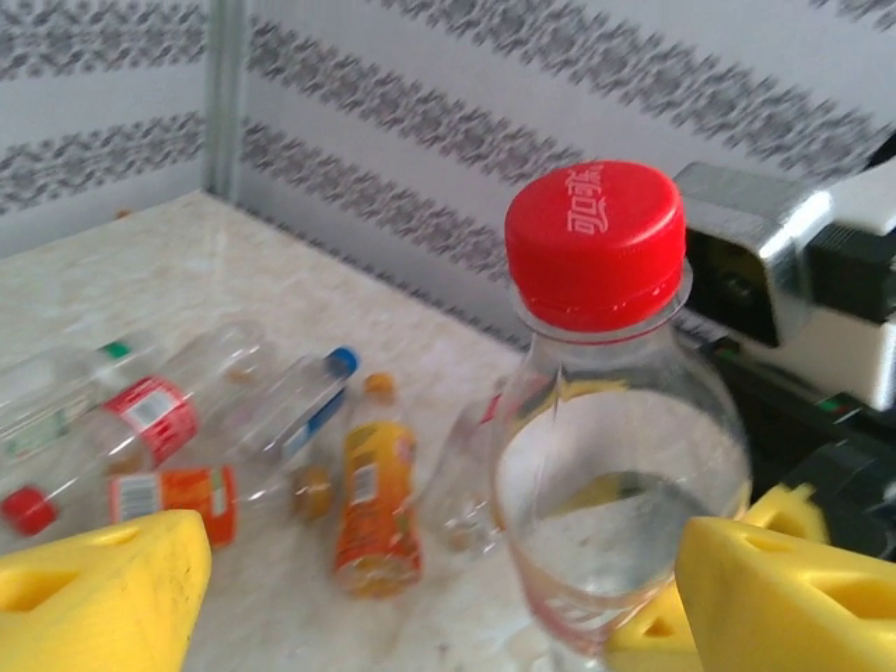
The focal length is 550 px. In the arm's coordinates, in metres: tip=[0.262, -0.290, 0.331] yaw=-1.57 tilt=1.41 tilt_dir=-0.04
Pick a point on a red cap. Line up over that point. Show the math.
Red cap: at (595, 238)
Spot straight below the gripper: below the image
Gap right in the image ≈ 0.010 m
Gap up in the image ≈ 0.025 m
Image right, in the arm's axes = (cos(yaw), sin(yaw)) = (cos(-1.57), sin(-1.57)) = (0.001, -1.000)
Image up, in the arm's axes = (-sin(yaw), cos(yaw)) = (1.000, 0.001)
Move = gap right × image right + gap up × image up = 0.010 × (0.001, -1.000) + 0.025 × (1.000, 0.001) = (0.025, -0.010) m
Target = tip + move = (0.262, -0.290) + (0.025, -0.010) = (0.287, -0.300) m
Length of the move = √(0.025² + (-0.010)²) = 0.027 m
Lined up already (within 0.02 m)? 0.027 ≥ 0.02, so no
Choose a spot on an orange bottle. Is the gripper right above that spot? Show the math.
Orange bottle: at (375, 490)
Spot straight below the gripper: below the image
Gap right in the image ≈ 0.022 m
Gap up in the image ≈ 0.215 m
Image right, in the arm's axes = (cos(yaw), sin(yaw)) = (cos(-1.57), sin(-1.57)) = (0.001, -1.000)
Image up, in the arm's axes = (-sin(yaw), cos(yaw)) = (1.000, 0.001)
Move = gap right × image right + gap up × image up = 0.022 × (0.001, -1.000) + 0.215 × (1.000, 0.001) = (0.215, -0.022) m
Target = tip + move = (0.262, -0.290) + (0.215, -0.022) = (0.477, -0.312) m
Length of the move = √(0.215² + (-0.022)²) = 0.216 m
Lined up (within 0.02 m)? 0.216 ≥ 0.02, so no
